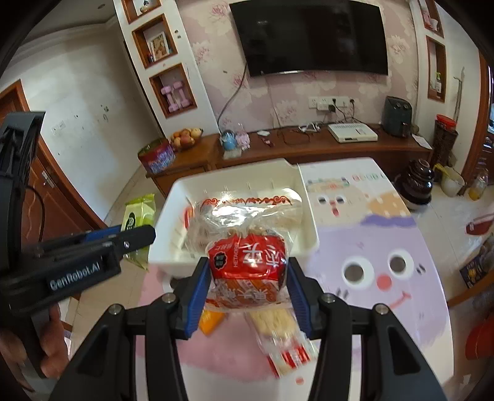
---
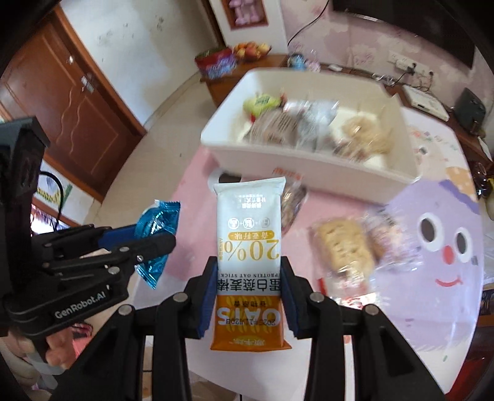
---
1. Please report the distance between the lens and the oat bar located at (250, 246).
11.1 cm
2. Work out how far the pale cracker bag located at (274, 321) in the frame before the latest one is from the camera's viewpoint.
24.6 cm
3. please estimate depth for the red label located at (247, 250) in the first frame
11.7 cm
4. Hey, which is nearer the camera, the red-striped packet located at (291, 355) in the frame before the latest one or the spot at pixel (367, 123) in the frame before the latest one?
the red-striped packet located at (291, 355) in the frame before the latest one
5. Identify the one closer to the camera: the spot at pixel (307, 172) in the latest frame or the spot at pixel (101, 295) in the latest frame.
the spot at pixel (101, 295) in the latest frame
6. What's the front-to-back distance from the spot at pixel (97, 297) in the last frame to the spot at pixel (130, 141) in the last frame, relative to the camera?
165.5 cm
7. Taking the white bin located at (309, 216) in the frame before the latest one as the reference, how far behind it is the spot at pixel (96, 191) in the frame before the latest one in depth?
128.6 cm
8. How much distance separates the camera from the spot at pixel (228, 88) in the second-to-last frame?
118.6 cm
